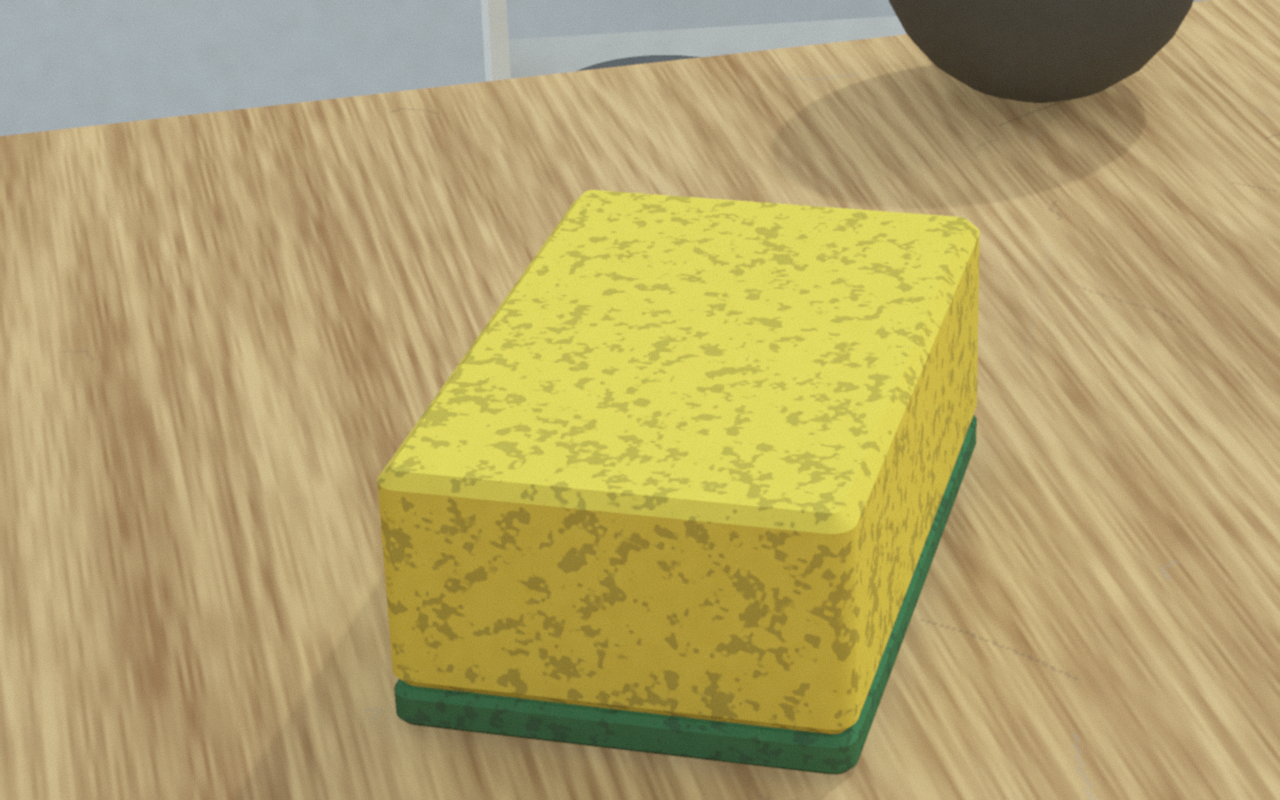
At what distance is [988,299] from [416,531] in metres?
0.170

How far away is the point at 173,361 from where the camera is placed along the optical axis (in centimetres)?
56.5

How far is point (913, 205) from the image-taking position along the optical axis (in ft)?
2.018

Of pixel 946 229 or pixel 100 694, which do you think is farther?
pixel 946 229

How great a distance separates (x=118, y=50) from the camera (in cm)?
294.0

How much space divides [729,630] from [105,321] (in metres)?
0.189

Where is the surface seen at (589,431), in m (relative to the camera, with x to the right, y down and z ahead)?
(-0.007, 0.004, 0.446)

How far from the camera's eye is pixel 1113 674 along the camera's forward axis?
46.1 cm

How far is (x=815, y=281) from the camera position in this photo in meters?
0.488

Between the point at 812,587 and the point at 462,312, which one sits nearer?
the point at 812,587

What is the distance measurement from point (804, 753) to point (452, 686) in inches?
2.00

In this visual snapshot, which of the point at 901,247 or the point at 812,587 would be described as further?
the point at 901,247

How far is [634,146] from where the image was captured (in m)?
0.647

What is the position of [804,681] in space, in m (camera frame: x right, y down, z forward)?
(0.022, 0.038, 0.433)

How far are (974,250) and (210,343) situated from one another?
0.147m

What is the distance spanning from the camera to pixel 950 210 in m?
0.612

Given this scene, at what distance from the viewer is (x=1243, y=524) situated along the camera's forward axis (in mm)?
499
